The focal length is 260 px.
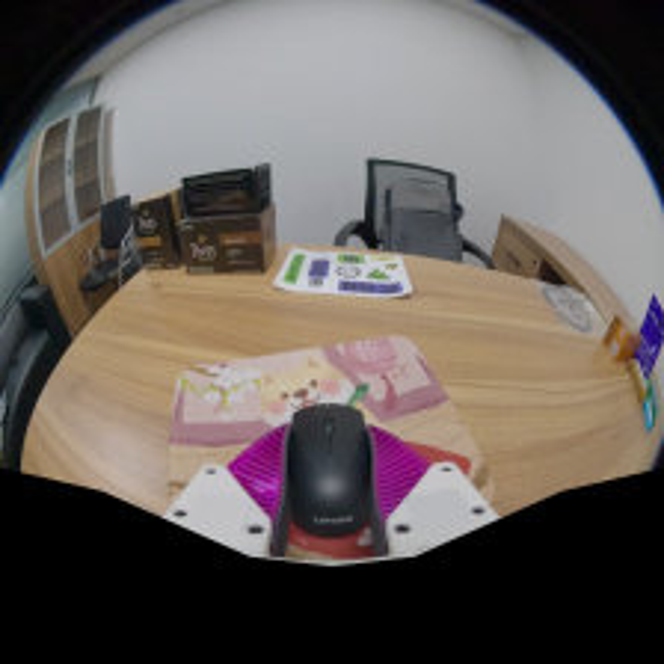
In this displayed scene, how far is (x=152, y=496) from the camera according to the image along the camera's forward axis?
138 mm

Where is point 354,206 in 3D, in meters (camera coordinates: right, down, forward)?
(0.131, -0.751, 1.435)

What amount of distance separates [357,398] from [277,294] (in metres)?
0.195

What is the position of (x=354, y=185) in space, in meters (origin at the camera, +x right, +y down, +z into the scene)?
(0.128, -0.852, 1.348)

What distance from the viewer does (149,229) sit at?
1.156 feet

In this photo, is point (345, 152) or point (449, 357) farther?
point (345, 152)

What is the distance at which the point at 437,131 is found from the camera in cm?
104.3

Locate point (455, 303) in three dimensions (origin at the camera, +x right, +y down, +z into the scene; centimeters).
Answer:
(18.2, -4.0, 35.5)

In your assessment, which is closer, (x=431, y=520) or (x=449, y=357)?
(x=431, y=520)

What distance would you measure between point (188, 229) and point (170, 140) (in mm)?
1671

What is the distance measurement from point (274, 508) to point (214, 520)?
22mm

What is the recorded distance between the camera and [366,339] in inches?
11.57

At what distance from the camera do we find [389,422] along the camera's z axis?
21.2 centimetres

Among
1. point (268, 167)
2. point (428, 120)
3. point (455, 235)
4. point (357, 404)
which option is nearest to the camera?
point (357, 404)

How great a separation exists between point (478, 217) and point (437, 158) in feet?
1.519

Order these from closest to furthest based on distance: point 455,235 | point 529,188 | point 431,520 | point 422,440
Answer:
point 431,520, point 422,440, point 455,235, point 529,188

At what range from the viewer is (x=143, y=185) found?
1.342 metres

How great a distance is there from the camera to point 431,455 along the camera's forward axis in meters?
0.187

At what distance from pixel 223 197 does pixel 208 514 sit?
38.1 centimetres

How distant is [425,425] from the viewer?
0.208 metres

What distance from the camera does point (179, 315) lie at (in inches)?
12.31

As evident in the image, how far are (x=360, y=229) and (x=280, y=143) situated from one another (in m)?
0.795

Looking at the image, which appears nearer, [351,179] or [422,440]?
[422,440]
